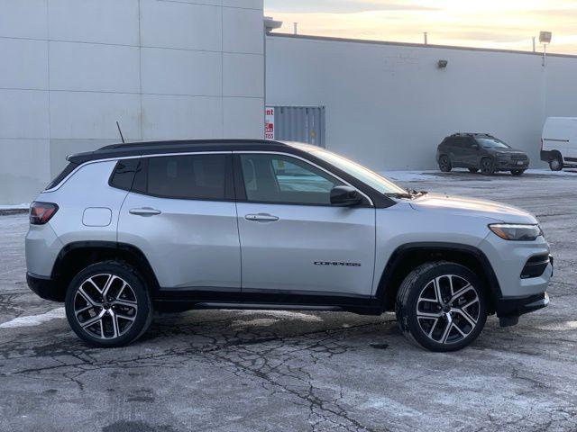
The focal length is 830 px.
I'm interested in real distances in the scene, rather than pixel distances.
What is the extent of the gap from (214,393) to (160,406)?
406 mm

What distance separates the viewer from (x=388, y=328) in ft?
24.3

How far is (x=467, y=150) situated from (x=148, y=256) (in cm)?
2968

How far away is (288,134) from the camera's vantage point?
33.5 metres

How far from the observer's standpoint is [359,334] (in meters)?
7.20

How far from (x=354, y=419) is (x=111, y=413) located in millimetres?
1530

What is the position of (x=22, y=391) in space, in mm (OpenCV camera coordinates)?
(-1823, 1200, 5680)

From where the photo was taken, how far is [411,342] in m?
6.78

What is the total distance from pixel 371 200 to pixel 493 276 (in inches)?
44.5

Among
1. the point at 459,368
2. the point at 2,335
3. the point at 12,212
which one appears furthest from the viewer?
the point at 12,212

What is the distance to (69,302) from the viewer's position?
6836mm

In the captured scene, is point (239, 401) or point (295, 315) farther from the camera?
point (295, 315)

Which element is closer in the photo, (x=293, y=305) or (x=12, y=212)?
(x=293, y=305)

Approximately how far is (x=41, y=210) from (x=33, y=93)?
49.4 ft

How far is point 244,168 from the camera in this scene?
6883 millimetres

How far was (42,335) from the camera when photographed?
7289 millimetres

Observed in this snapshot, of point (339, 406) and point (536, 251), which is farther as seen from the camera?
point (536, 251)

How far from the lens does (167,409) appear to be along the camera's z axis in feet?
17.4

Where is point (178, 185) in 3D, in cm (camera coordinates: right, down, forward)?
(-91, -25, 691)

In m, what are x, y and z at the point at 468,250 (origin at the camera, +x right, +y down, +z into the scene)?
(1.41, 0.27, 6.50)

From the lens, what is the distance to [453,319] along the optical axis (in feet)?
21.7

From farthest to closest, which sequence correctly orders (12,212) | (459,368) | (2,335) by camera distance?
(12,212) → (2,335) → (459,368)

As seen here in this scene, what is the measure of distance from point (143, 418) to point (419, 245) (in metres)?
2.56
